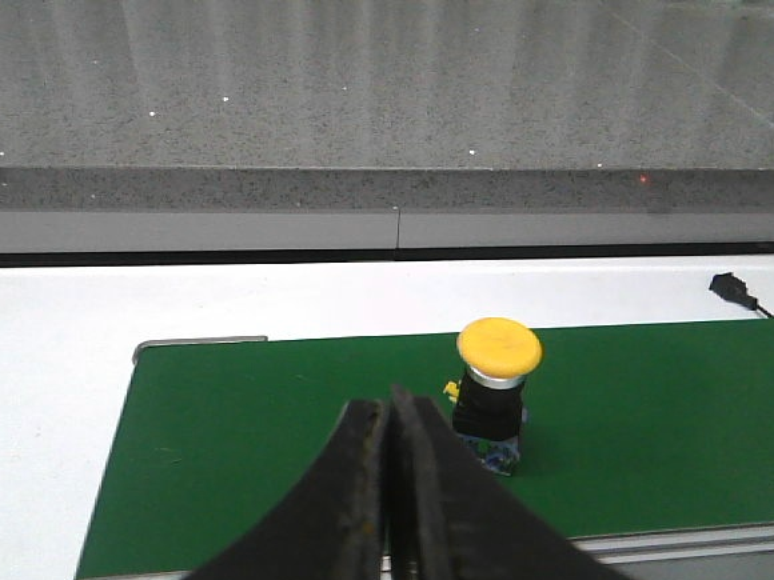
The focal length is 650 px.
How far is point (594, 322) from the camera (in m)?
0.547
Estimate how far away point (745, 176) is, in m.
0.580
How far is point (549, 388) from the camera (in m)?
0.381
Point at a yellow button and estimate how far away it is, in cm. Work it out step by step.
Location: (495, 346)
Endpoints: (458, 348), (541, 348)
Size in pixels = 541 - 458 = 83 px
Actual size ≈ 3.7 cm
Distance from the camera = focal length · actual size / size in pixels = 650 · 3.7 / 83 = 29.0 cm
